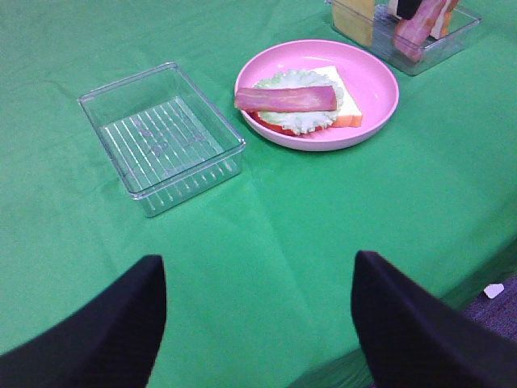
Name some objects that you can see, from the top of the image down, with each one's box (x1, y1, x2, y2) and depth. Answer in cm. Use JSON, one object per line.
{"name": "bacon slice", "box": [393, 0, 447, 62], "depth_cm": 54.1}
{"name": "clear plastic basket", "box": [331, 0, 481, 75], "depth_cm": 59.9}
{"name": "pink plate", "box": [235, 40, 399, 151], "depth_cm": 54.7}
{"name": "clear plastic basket", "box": [78, 62, 245, 217], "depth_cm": 50.6}
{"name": "white bread slice", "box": [312, 65, 363, 127], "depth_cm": 49.7}
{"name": "green lettuce leaf", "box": [254, 70, 343, 135], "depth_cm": 48.6}
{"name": "bacon slice", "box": [234, 86, 337, 112], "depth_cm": 50.0}

